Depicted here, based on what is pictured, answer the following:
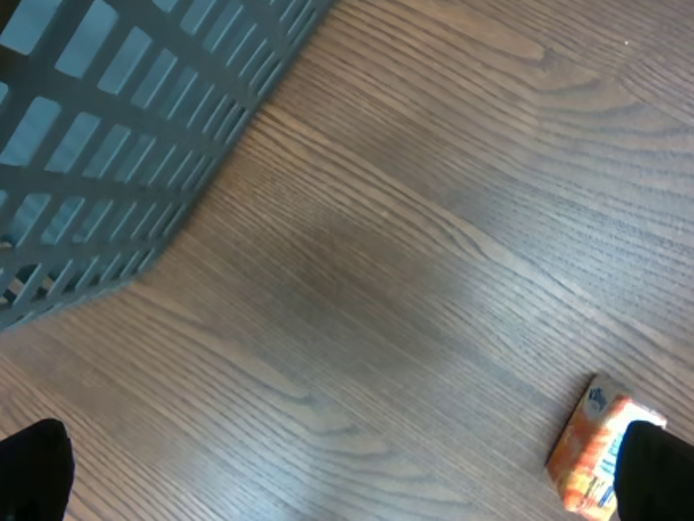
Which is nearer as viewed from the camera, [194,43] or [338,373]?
[194,43]

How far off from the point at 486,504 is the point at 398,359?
11.6 cm

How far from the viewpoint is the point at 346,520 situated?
0.369 m

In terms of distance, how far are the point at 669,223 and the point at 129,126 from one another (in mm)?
322

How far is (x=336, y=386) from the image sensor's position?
0.367 metres

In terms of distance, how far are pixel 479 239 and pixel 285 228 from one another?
5.32 inches

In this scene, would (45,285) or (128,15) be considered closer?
(128,15)

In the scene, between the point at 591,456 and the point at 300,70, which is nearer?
the point at 591,456

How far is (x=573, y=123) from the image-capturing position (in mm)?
341

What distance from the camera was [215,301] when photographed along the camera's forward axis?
380 mm

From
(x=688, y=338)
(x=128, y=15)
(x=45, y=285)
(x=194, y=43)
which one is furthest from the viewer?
(x=688, y=338)

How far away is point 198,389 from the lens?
0.383 m

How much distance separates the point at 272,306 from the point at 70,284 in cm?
13.9

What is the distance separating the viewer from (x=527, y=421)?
349 mm

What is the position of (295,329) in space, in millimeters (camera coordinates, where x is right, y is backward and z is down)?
(-37, -371, 49)

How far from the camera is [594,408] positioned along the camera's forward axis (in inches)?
12.69

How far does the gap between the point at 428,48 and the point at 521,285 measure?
0.172m

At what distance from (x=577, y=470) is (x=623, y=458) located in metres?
0.239

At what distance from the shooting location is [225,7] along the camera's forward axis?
8.91 inches

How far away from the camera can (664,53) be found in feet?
1.089

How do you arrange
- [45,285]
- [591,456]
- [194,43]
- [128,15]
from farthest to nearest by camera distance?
[591,456] → [45,285] → [194,43] → [128,15]

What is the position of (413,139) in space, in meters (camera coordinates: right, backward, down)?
(0.045, -0.356, -0.083)

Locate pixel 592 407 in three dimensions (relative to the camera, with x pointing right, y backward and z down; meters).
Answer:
(0.154, -0.324, 0.092)
